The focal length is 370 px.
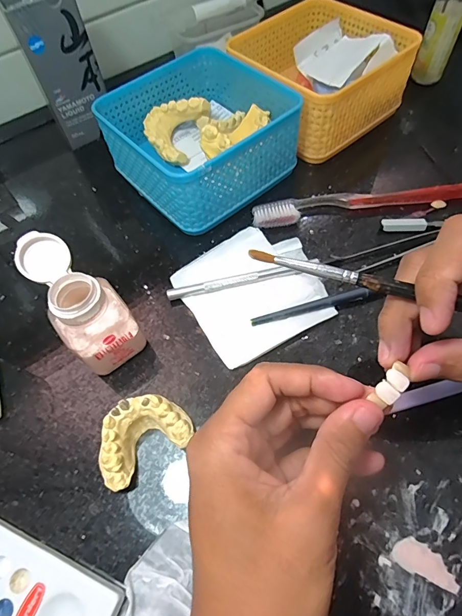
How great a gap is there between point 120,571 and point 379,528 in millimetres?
139

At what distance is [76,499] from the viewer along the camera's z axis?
0.705 feet

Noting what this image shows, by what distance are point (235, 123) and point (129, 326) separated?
0.223 metres

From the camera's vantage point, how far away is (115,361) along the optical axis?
244 millimetres

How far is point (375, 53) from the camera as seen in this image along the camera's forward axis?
0.327 metres

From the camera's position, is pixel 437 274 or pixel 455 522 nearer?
pixel 437 274

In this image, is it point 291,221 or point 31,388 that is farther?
point 291,221

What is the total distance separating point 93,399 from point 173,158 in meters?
0.211

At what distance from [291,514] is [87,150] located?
0.375 m

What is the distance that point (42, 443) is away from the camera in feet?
0.762

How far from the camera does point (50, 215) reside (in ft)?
1.087

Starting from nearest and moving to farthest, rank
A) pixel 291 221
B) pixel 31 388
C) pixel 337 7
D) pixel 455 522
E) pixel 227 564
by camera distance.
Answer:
1. pixel 227 564
2. pixel 455 522
3. pixel 31 388
4. pixel 291 221
5. pixel 337 7

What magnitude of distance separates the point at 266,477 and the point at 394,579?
9.6 cm

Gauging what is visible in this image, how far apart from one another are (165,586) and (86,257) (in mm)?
232

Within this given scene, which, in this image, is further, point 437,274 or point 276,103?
point 276,103

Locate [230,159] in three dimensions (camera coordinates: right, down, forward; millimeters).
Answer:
(-1, -108, 272)

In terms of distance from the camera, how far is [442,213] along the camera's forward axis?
30.1 cm

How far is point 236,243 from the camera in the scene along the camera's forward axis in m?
0.286

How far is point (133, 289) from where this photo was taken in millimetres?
286

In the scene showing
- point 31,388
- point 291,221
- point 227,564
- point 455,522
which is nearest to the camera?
point 227,564

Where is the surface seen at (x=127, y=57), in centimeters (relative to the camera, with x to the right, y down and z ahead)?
(-13.1, -31.7, 47.1)

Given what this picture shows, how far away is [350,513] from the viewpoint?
0.666 ft

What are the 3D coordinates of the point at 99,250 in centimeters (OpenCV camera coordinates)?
(-10.8, -4.8, 30.8)
